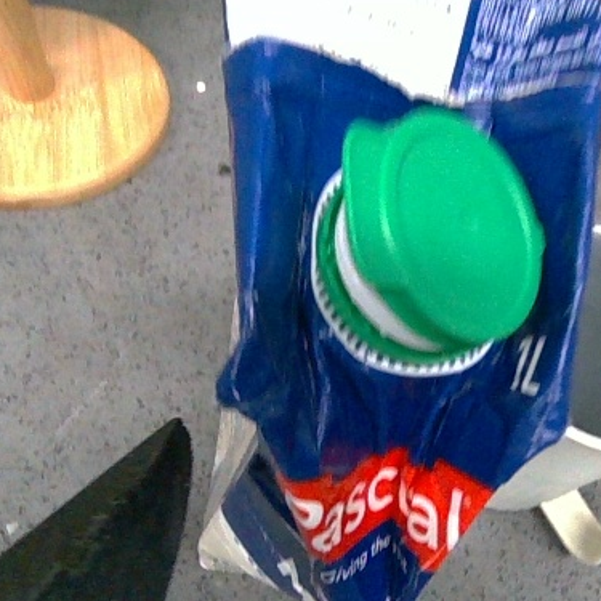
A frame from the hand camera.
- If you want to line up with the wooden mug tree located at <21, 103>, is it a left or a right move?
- Left, as far as I can tell.
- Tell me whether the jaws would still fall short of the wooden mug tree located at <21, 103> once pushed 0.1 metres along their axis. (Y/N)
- Y.
